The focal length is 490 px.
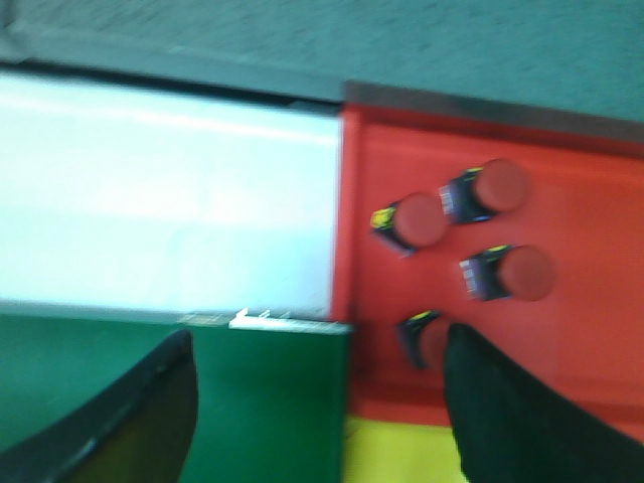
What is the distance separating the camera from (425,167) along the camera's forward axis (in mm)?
416

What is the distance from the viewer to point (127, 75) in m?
0.40

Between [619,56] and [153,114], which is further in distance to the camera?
[153,114]

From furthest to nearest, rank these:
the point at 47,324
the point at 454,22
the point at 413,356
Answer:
1. the point at 413,356
2. the point at 454,22
3. the point at 47,324

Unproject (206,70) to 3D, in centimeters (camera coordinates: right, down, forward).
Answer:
(-7.4, -10.6, 33.1)

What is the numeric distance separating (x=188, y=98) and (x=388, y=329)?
24.6cm

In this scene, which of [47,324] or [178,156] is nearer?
[47,324]

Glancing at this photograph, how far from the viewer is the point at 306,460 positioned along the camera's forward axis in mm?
313

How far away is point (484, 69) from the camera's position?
33.3 centimetres

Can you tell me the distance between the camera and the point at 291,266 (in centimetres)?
39.3

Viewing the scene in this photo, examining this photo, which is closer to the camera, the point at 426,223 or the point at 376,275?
the point at 426,223

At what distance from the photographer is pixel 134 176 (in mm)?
389

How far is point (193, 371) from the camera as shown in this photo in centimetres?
10.8

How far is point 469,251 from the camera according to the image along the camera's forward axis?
1.344ft

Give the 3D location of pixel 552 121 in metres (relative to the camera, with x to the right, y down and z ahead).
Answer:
(0.166, -0.077, 0.355)

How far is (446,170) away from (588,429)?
0.36 metres

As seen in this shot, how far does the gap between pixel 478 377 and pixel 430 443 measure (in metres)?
0.33

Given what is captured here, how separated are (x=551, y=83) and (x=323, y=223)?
0.627 feet

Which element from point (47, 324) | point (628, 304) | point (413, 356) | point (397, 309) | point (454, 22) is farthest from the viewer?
point (628, 304)

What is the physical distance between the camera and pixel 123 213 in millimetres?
384

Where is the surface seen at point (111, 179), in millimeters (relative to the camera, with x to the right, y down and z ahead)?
(-161, -39, 387)

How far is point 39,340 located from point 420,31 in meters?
0.31

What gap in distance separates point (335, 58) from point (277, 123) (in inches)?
4.00
